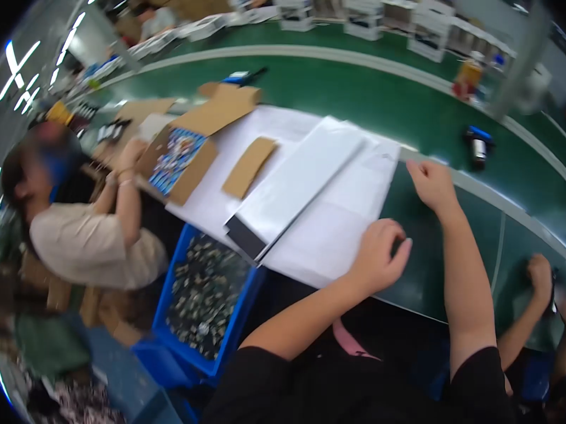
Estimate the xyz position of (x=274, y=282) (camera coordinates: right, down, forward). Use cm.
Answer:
(-2.8, 21.7, 64.9)

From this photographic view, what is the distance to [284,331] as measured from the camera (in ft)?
1.014

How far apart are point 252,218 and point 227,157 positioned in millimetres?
190

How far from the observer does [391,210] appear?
0.402 metres

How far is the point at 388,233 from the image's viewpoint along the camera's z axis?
1.064 ft

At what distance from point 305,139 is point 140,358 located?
50.07 inches

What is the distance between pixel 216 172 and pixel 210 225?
5.38 inches

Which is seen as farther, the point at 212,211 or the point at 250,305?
the point at 250,305

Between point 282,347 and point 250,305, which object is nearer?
point 282,347

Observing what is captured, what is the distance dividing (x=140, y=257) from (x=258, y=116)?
0.616 meters

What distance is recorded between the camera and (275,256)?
0.422 meters

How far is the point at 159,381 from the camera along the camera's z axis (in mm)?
728

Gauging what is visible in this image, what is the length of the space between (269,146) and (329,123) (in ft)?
0.510

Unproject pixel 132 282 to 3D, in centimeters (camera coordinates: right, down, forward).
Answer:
(-57.3, 25.9, 64.7)

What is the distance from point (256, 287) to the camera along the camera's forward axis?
1.865ft

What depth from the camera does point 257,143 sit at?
1.657 ft

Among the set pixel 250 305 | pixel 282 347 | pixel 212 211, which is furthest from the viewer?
pixel 250 305

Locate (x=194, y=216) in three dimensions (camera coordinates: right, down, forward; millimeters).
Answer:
(-215, 9, 496)

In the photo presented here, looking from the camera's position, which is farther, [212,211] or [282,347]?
[212,211]

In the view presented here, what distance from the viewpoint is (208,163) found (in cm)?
66.9

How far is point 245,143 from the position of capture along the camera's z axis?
1.766 ft

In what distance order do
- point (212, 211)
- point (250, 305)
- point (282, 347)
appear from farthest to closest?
point (250, 305)
point (212, 211)
point (282, 347)

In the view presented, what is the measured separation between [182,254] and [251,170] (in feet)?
1.179
